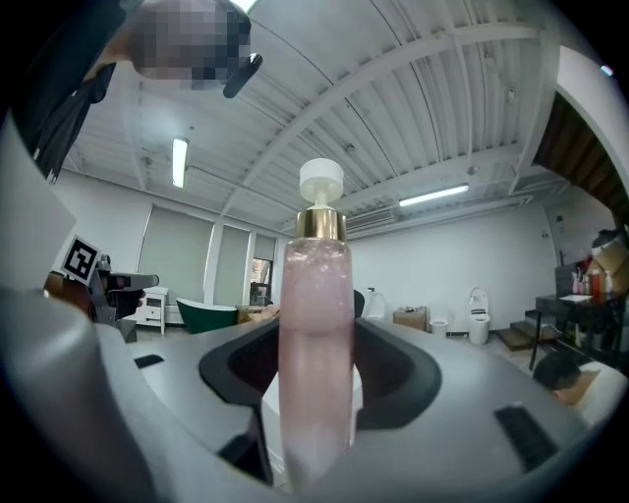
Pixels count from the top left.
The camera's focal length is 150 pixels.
Along the camera's viewing axis, pixel (256, 178) is eight feet out.
The Euclidean distance from pixel (360, 269) to pixel (372, 180) measures eight feet.
Measured from the camera, the closer of pixel (267, 173) and pixel (216, 291) is pixel (267, 173).
Of pixel (372, 180) and pixel (360, 269), the more distant from the viewpoint is pixel (360, 269).
The depth of pixel (247, 179) is seven feet.
